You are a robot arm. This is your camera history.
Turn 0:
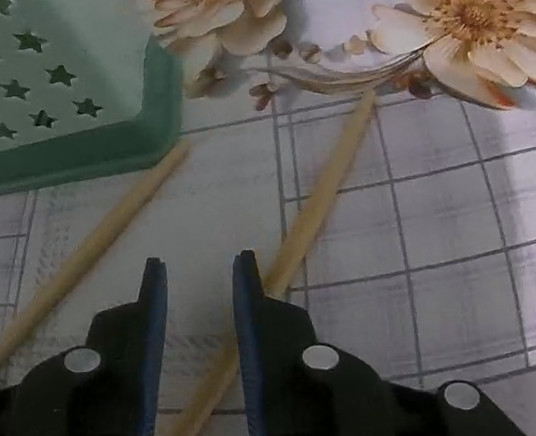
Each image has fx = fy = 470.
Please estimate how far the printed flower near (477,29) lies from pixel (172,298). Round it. Approximately 14 centimetres.
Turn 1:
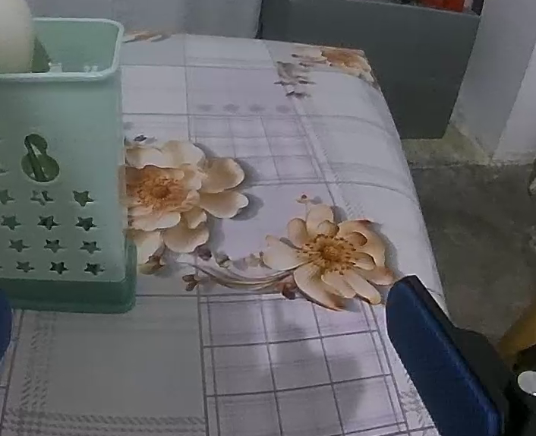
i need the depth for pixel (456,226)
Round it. Its depth is about 107 centimetres.
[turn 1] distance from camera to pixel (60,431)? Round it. Roughly 18 centimetres.
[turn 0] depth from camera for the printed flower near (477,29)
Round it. 15 centimetres, roughly.
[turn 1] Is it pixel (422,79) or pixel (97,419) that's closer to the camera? It looks like pixel (97,419) is nearer.
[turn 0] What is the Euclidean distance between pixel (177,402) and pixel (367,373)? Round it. Close to 7 centimetres.
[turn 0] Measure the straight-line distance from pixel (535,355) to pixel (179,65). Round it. Around 16 centimetres.
